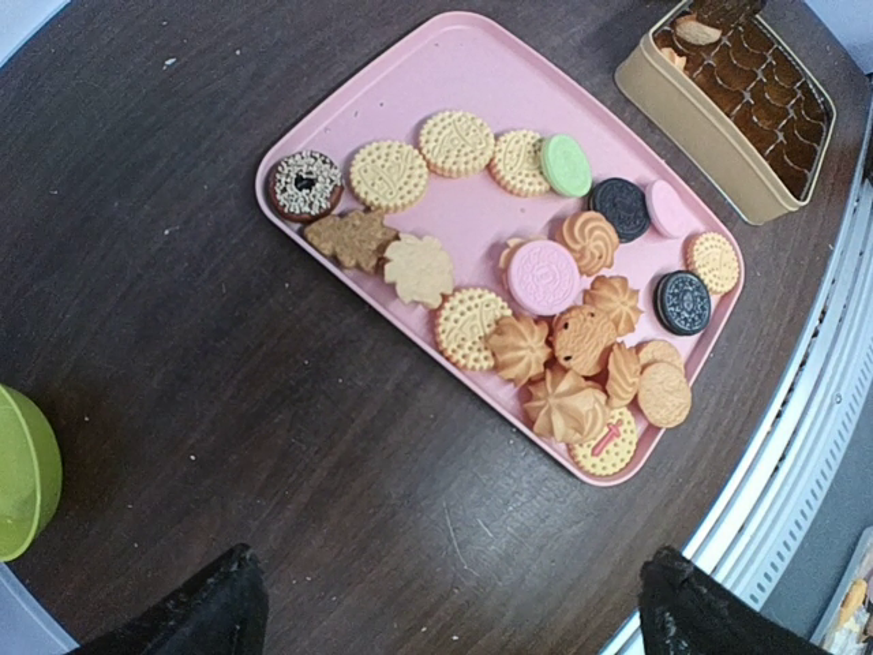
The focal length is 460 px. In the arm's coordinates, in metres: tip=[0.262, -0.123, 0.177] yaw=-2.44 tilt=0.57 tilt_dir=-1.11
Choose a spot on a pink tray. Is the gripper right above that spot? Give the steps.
Pink tray: at (459, 62)
Going straight down, the gripper lands at: (408, 469)
Gap right in the image ≈ 0.030 m
Gap up in the image ≈ 0.277 m
Image right, in the arm's axes = (cos(yaw), sin(yaw)) = (cos(-2.44), sin(-2.44)) = (-0.764, -0.645)
Image up, in the arm's axes = (-sin(yaw), cos(yaw)) = (0.645, -0.764)
Move = gap right × image right + gap up × image up = 0.030 × (-0.764, -0.645) + 0.277 × (0.645, -0.764) = (0.156, -0.231) m
Target = tip + move = (0.262, -0.123) + (0.156, -0.231) = (0.418, -0.354) m
Length of the move = √(0.156² + (-0.231)²) = 0.279 m
Lined up (within 0.02 m)? 0.279 ≥ 0.02, so no
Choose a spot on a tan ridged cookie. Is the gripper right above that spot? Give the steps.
Tan ridged cookie: at (456, 142)
Going straight down, the gripper lands at: (408, 469)
Gap right in the image ≈ 0.025 m
Gap up in the image ≈ 0.199 m
Image right, in the arm's axes = (cos(yaw), sin(yaw)) = (cos(-2.44), sin(-2.44)) = (-0.764, -0.645)
Image up, in the arm's axes = (-sin(yaw), cos(yaw)) = (0.645, -0.764)
Move = gap right × image right + gap up × image up = 0.025 × (-0.764, -0.645) + 0.199 × (0.645, -0.764) = (0.109, -0.168) m
Target = tip + move = (0.262, -0.123) + (0.109, -0.168) = (0.371, -0.291) m
Length of the move = √(0.109² + (-0.168)²) = 0.200 m
Lined up (within 0.02 m)? 0.200 ≥ 0.02, so no
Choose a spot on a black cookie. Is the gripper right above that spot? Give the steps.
Black cookie: at (617, 197)
Going straight down, the gripper lands at: (408, 469)
Gap right in the image ≈ 0.137 m
Gap up in the image ≈ 0.174 m
Image right, in the arm's axes = (cos(yaw), sin(yaw)) = (cos(-2.44), sin(-2.44)) = (-0.764, -0.645)
Image up, in the arm's axes = (-sin(yaw), cos(yaw)) = (0.645, -0.764)
Move = gap right × image right + gap up × image up = 0.137 × (-0.764, -0.645) + 0.174 × (0.645, -0.764) = (0.008, -0.221) m
Target = tip + move = (0.262, -0.123) + (0.008, -0.221) = (0.270, -0.344) m
Length of the move = √(0.008² + (-0.221)²) = 0.221 m
Lined up (within 0.02 m)? 0.221 ≥ 0.02, so no
